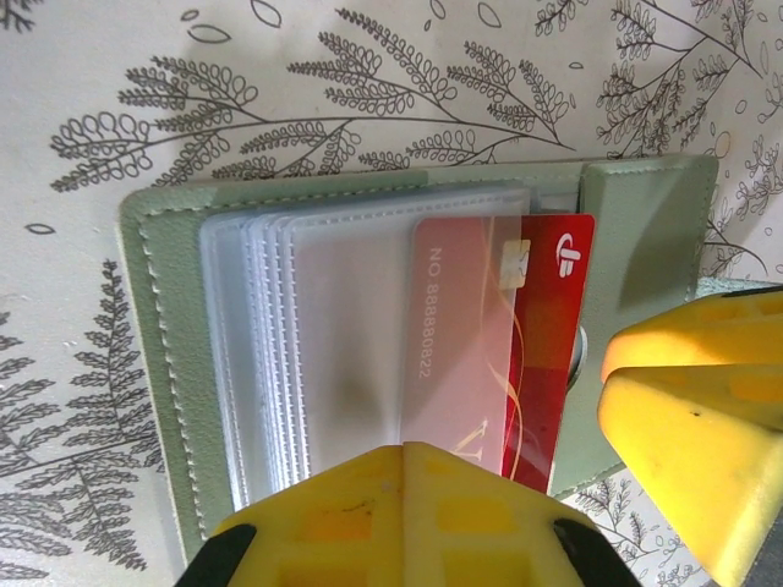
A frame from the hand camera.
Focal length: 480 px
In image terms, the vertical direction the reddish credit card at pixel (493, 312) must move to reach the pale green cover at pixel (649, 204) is up.
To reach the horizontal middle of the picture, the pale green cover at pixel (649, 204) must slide left.
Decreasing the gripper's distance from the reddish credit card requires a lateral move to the right.
